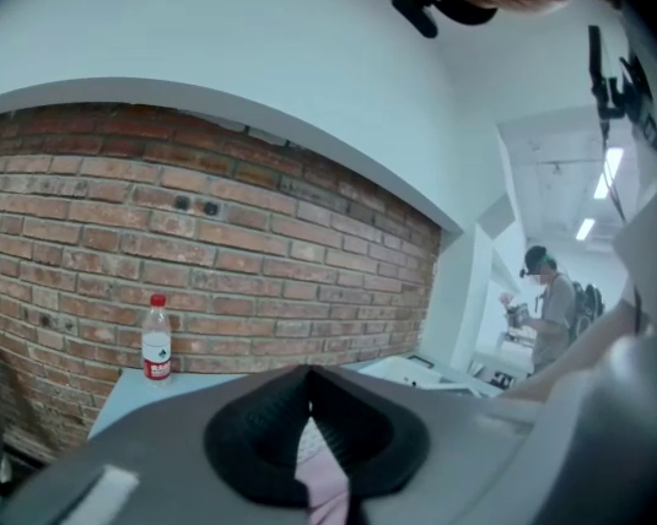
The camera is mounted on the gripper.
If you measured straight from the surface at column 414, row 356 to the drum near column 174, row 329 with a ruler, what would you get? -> No drum in this image
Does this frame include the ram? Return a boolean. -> False
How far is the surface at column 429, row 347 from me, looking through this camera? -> 35.6 inches
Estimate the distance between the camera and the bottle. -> 10.8 inches
